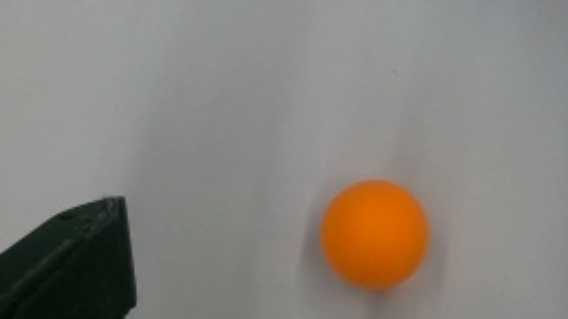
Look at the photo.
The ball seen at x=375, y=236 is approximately 39 mm in width.
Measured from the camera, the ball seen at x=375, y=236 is 163 mm away.
